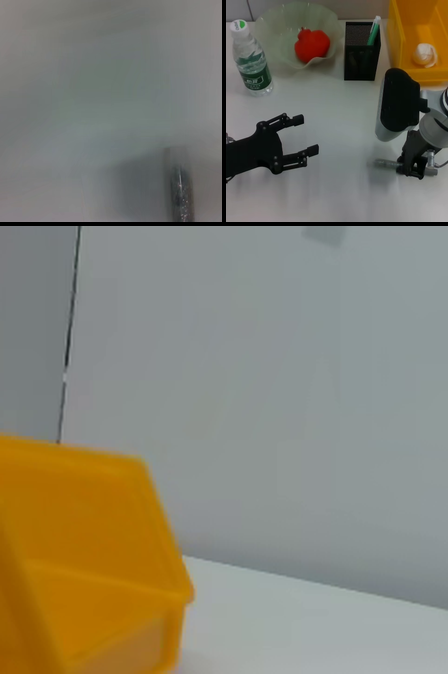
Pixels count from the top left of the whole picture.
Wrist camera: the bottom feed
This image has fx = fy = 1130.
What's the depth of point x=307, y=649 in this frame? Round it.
About 69 cm.
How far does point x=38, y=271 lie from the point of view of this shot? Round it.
That's 85 cm.
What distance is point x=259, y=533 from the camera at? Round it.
Point x=259, y=533 sits about 89 cm away.
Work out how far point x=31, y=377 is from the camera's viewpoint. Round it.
Roughly 87 cm from the viewpoint.
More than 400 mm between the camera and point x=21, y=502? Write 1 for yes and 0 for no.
1
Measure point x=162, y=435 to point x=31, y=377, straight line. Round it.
Just about 12 cm.
